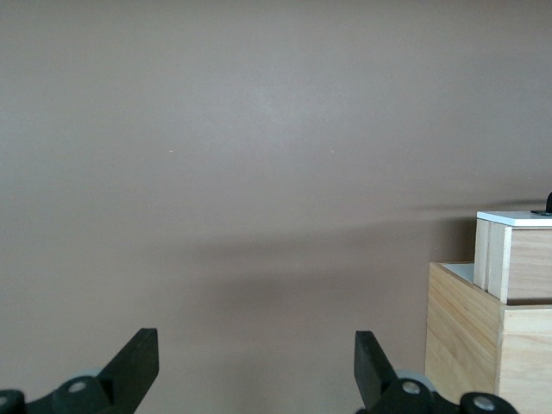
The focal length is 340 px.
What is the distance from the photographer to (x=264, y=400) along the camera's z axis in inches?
25.19

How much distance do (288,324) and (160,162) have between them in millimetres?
370

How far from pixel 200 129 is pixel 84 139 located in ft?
0.660

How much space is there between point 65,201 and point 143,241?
152 millimetres

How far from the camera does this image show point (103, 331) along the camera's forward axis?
615 millimetres

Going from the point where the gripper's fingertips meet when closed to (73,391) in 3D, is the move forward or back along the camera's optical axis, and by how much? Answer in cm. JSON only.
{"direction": "back", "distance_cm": 6.1}

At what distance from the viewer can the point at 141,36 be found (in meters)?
0.547

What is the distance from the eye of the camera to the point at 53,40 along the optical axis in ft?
1.796

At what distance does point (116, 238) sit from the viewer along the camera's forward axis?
59.0cm

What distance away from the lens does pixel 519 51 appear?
0.561 meters

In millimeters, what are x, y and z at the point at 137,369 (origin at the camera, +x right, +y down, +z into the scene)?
(-56, 63, 131)

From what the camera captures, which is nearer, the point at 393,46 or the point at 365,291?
the point at 393,46

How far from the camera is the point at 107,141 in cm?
56.9

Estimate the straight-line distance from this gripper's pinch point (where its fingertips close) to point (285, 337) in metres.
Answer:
0.491

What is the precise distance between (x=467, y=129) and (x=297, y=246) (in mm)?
360

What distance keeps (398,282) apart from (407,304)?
46mm

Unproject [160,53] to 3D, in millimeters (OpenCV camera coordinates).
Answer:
(-195, -260, 550)

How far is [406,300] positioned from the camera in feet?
2.030

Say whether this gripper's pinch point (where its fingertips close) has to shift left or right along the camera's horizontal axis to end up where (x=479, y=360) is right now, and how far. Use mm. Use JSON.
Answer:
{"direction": "right", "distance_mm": 288}

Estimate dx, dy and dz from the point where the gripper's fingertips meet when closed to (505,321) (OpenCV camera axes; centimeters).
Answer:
(28.8, 7.3, 24.0)

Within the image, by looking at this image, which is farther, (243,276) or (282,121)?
(243,276)

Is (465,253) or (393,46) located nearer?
(393,46)

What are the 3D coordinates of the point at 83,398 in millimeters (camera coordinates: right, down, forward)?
(-59, 57, 100)

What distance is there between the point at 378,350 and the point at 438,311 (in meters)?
0.526

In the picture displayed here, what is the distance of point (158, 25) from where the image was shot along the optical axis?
544 mm
